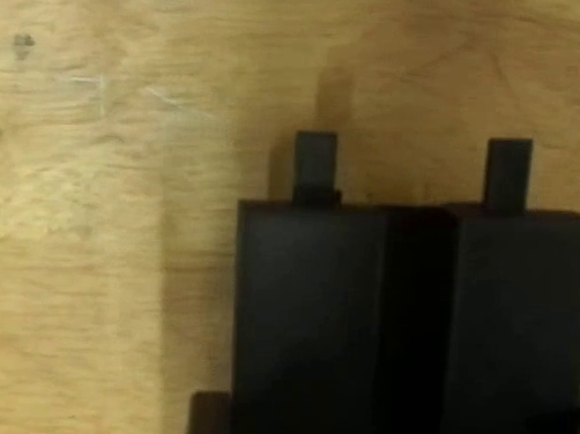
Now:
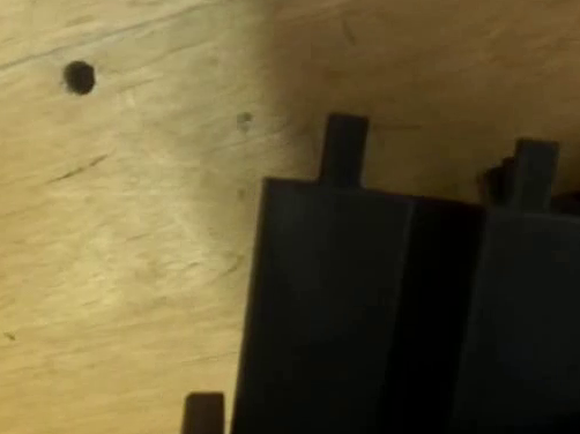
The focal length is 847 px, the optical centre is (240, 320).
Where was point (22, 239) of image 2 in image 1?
out of view
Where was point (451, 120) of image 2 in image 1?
[266, 125]
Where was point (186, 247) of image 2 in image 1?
out of view
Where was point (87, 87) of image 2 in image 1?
out of view
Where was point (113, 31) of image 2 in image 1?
out of view
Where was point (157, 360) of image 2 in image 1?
out of view
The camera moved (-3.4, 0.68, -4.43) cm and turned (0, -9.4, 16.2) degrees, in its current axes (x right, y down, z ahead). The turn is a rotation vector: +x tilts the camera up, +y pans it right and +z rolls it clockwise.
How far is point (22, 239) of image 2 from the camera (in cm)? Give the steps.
In image 1: out of view, so can't triangulate
Estimated depth ≈ 26.1 cm
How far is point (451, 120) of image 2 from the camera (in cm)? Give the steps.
In image 1: (266, 125)
Lens distortion: small
With the camera's turn undone = (266, 125) rotated by (0, 9.4, -16.2) degrees = (348, 103)
Parallax in x = 348 − 451 = -103 px
Pixels from centre = 348 − 240 = 108 px
Depth = (focal length × move right − pixels from centre × move ahead) ÷ parallax = (847 × (-3.4) − 108 × (-4.43)) ÷ (-103) = (-2879.8 − (-478.44)) ÷ (-103) = -2401.36 ÷ (-103) = 23.3 cm
